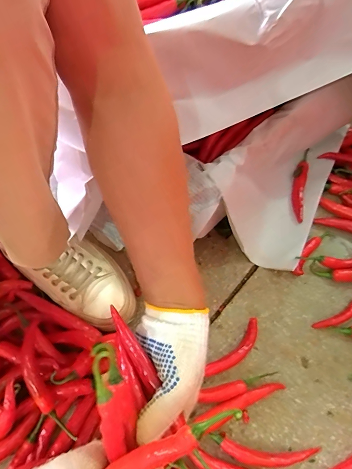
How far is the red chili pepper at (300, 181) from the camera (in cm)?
64.7
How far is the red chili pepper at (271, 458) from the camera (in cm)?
43.3
